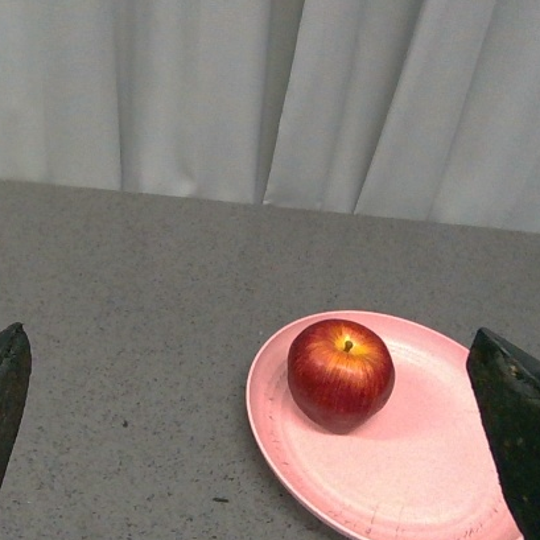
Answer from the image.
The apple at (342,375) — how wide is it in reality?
7.9 cm.
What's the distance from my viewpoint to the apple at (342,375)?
37.8 cm.
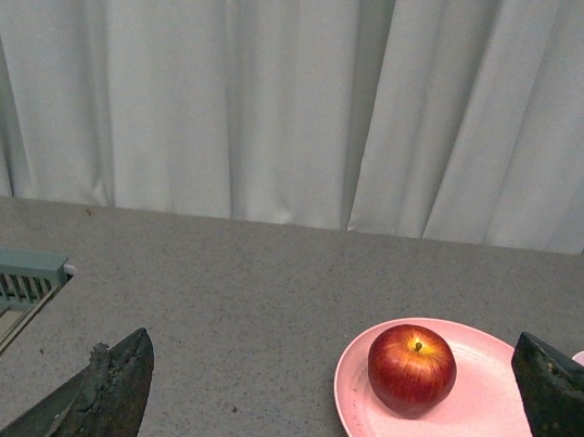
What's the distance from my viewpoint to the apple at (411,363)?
38.2 cm.
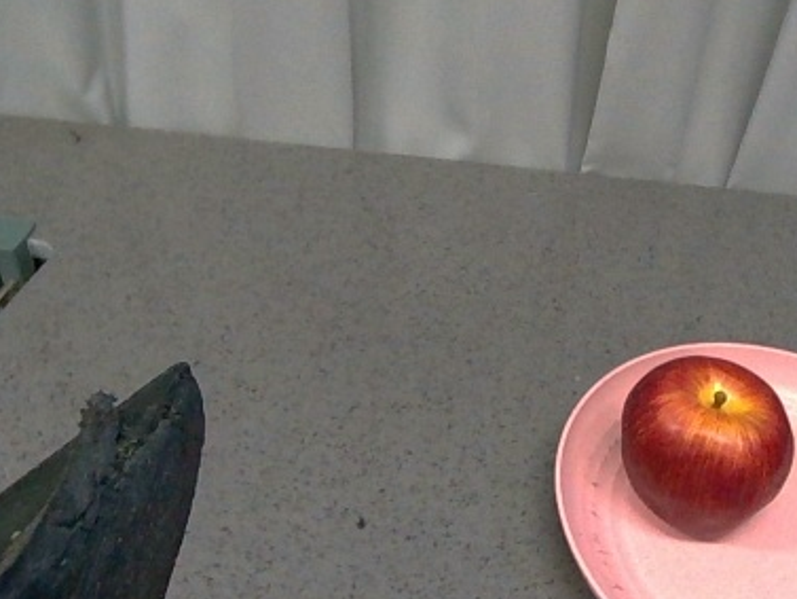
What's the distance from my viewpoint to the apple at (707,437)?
38.0 cm.
